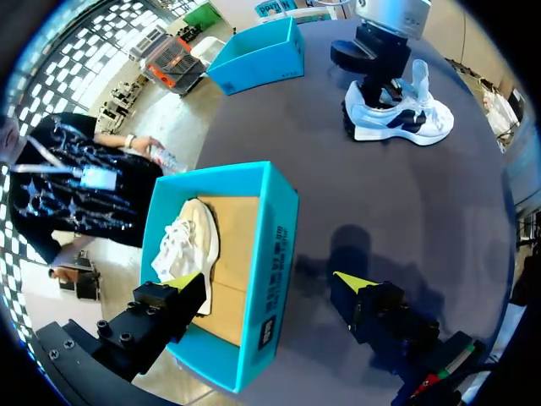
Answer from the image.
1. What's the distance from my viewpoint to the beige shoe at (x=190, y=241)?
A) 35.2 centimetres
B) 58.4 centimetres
A) 35.2 centimetres
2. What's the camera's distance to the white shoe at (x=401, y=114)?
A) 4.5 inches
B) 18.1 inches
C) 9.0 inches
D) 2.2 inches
C) 9.0 inches
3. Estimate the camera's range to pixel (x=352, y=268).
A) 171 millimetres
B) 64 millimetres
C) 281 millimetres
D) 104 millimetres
C) 281 millimetres
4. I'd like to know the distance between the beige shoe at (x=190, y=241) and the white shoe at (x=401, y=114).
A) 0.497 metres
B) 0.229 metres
A) 0.497 metres
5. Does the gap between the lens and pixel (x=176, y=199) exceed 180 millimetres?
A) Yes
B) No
A) Yes
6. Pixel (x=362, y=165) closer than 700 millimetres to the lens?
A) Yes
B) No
A) Yes
